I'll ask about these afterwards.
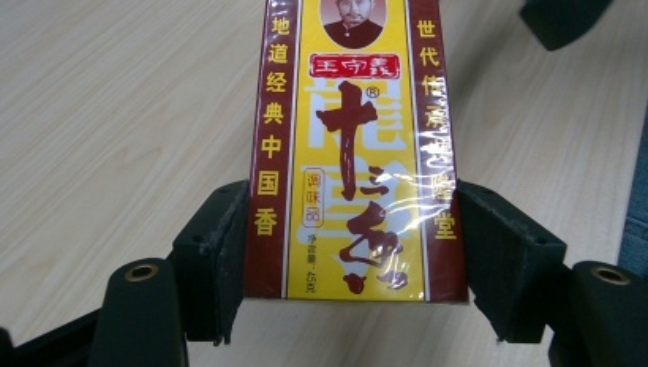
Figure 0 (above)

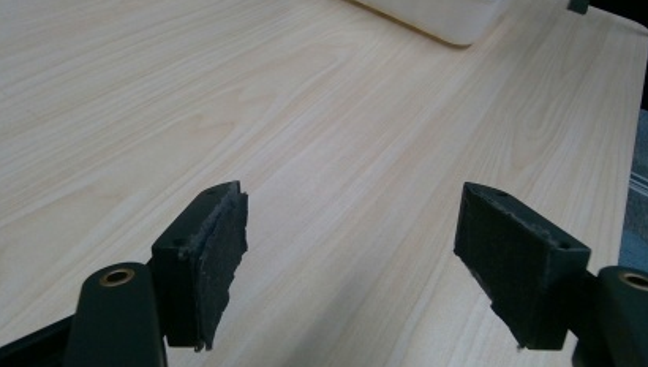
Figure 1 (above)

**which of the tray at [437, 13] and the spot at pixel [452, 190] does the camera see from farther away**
tray at [437, 13]

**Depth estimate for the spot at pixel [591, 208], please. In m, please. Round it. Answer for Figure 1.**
0.22

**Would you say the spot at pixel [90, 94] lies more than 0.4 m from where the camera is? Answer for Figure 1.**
no

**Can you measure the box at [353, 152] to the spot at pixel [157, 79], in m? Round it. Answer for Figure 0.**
0.21

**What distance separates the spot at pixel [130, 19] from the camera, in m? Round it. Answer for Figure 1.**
0.29

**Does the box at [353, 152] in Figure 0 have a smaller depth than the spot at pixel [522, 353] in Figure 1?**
yes

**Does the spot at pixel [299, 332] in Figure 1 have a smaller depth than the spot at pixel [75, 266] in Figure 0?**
yes

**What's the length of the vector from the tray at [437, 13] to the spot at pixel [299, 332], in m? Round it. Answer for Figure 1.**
0.29

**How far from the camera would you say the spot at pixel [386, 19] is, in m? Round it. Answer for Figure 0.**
0.10

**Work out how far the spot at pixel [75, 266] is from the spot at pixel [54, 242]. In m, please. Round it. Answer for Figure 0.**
0.02

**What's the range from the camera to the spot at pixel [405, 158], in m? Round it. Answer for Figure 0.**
0.09

